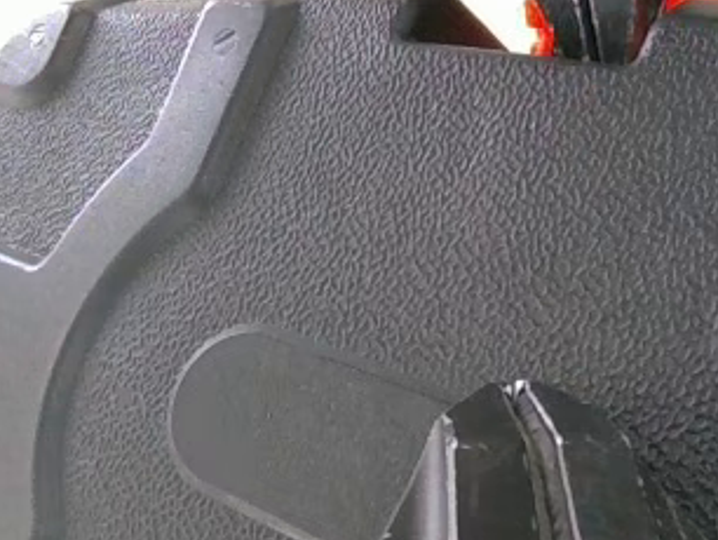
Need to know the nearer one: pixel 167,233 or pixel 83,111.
I'd say pixel 167,233.
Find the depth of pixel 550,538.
2.6 inches or so.
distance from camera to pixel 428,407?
Estimated at 4.2 inches.
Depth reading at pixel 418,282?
4.5 inches from the camera.
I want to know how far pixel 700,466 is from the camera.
Its depth is about 3.4 inches.
